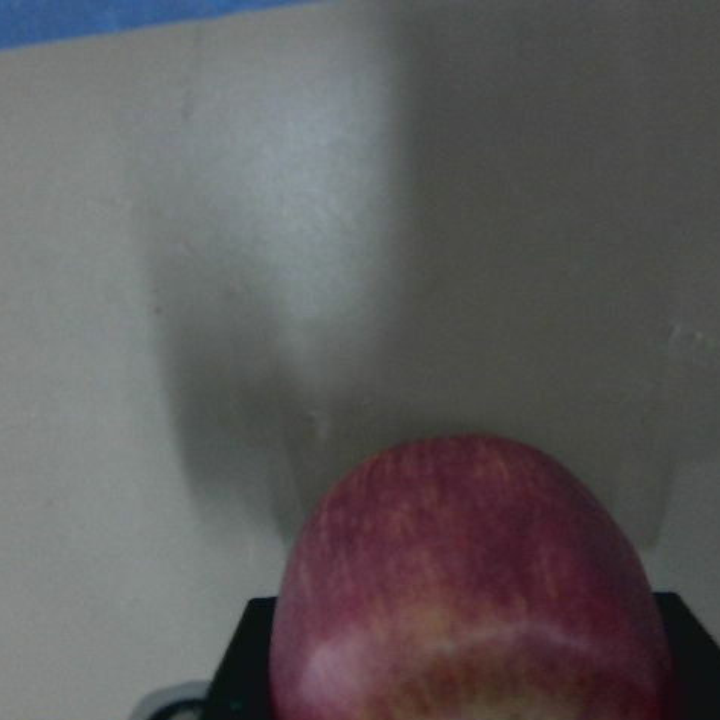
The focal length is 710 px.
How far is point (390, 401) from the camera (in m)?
0.147
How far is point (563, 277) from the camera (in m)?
0.136
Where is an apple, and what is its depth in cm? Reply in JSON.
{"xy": [463, 592], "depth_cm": 10.7}
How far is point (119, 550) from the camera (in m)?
0.165
